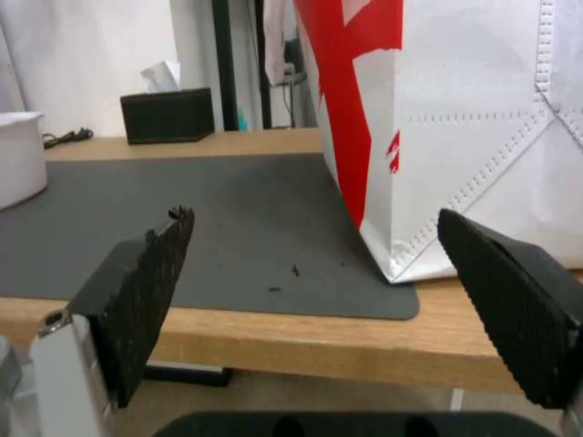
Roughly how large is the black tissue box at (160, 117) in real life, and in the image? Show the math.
True size ≈ 22.9 cm
Edges: (124, 121), (213, 113)
Size in the image = √((213 − 124)² + (121 − 113)²) = 89 px
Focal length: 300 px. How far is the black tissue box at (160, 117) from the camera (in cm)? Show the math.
Depth = focal length × true size ÷ size in the image = 300 × 22.9 ÷ 89 = 77.2 cm
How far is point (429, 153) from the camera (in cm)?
21.4
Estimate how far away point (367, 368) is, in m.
0.21
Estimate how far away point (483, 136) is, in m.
0.21
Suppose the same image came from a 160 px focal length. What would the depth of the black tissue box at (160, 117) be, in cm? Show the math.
Depth = focal length × true size ÷ size in the image = 160 × 22.9 ÷ 89 = 41.2 cm
